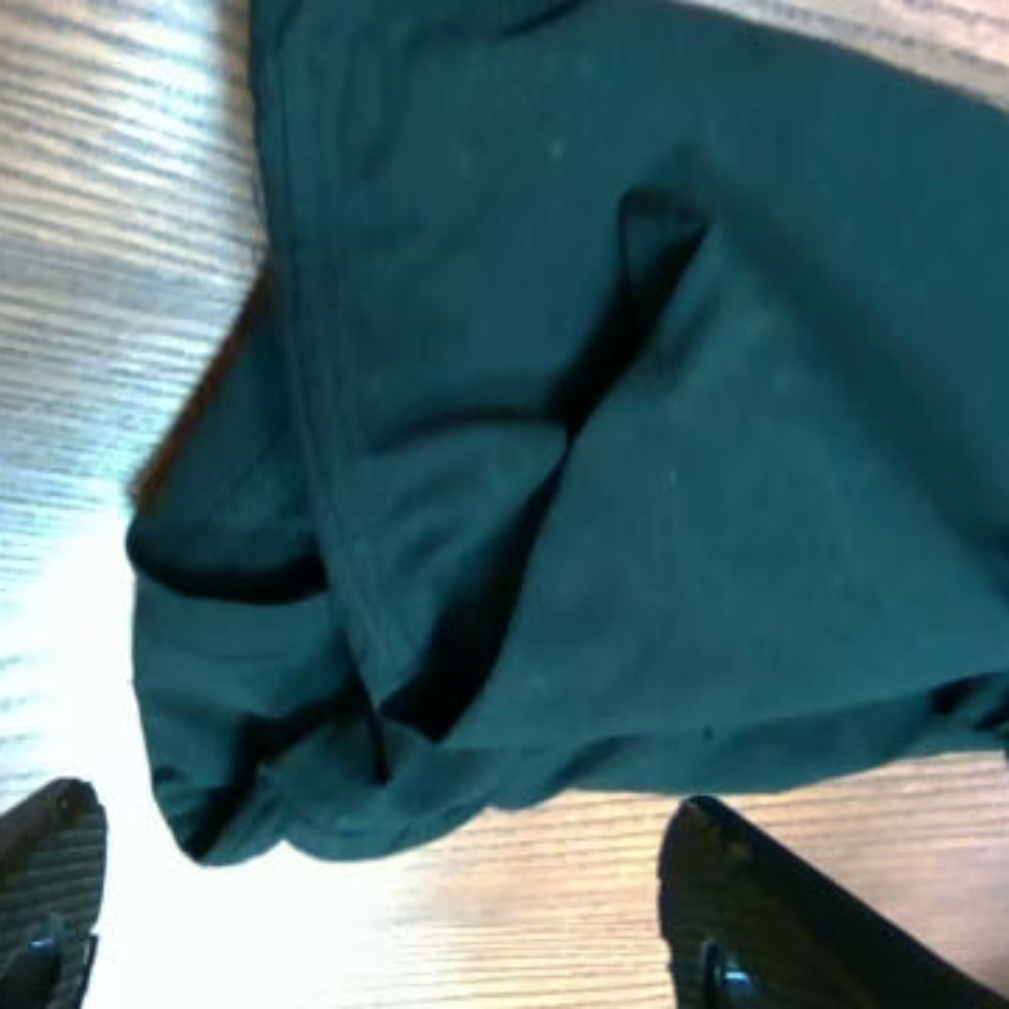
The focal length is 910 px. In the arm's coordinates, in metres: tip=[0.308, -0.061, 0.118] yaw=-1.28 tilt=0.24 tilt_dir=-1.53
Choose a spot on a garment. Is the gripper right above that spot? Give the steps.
Garment: pixel (632, 508)
Going straight down, the gripper lands at: (254, 383)
Gap right in the image ≈ 0.087 m
Gap up in the image ≈ -0.032 m
Image right, in the arm's axes = (cos(yaw), sin(yaw)) = (cos(-1.28), sin(-1.28)) = (0.287, -0.958)
Image up, in the arm's axes = (-sin(yaw), cos(yaw)) = (0.958, 0.287)
Move = gap right × image right + gap up × image up = 0.087 × (0.287, -0.958) + (-0.032) × (0.958, 0.287) = (-0.006, -0.093) m
Goal = tip + move = (0.308, -0.061) + (-0.006, -0.093) = (0.302, -0.154) m
Distance to move = √((-0.006)² + (-0.093)²) = 0.093 m
Lined up (within 0.02 m)? 0.093 ≥ 0.02, so no
